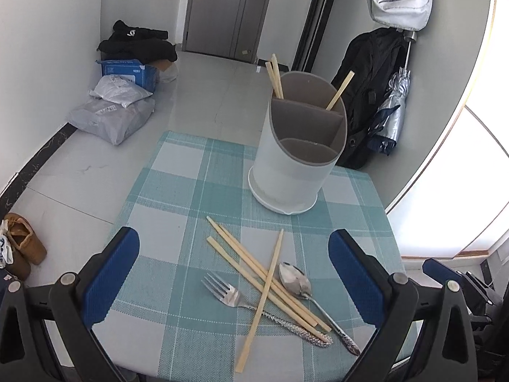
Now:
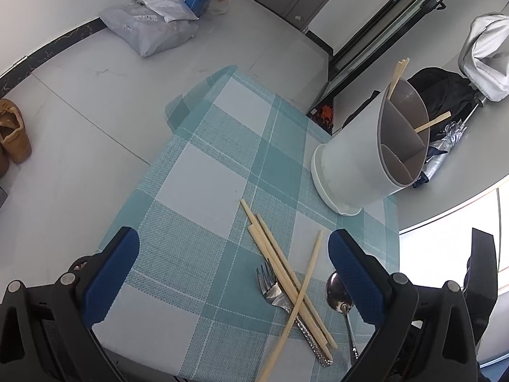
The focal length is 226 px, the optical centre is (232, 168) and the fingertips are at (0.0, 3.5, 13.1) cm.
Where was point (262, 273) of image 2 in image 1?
[215, 284]
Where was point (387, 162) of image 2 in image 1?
[296, 152]
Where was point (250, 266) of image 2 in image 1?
[202, 280]
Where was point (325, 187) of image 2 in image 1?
[264, 197]
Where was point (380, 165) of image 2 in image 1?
[289, 158]
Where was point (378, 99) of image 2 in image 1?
[267, 103]
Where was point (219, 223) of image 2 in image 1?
[168, 253]
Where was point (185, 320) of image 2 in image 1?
[154, 329]
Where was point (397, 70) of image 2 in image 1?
[271, 71]
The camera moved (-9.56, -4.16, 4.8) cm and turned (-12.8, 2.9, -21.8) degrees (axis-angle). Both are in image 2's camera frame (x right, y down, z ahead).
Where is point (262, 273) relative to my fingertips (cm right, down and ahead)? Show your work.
In image 1: (215, 284)
Lens distortion: too large to triangulate
Depth ~ 19.6 cm
Right of the camera ~ 2.9 cm
Down from the camera ~ 10.0 cm
From the fingertips = (right, down, depth) - fingertips = (2.9, 10.0, 19.6) - (0.0, 3.5, 13.1) = (2.9, 6.5, 6.5) cm
Would the fingertips close on that exact spot? no
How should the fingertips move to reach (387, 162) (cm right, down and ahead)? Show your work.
In image 1: (296, 152)
Lens distortion: too large to triangulate
Depth ~ 21.1 cm
Right of the camera ~ 17.6 cm
Down from the camera ~ -0.7 cm
From the fingertips = (right, down, depth) - fingertips = (17.6, -0.7, 21.1) - (0.0, 3.5, 13.1) = (17.6, -4.2, 8.0) cm
Would the fingertips close on that exact spot? no
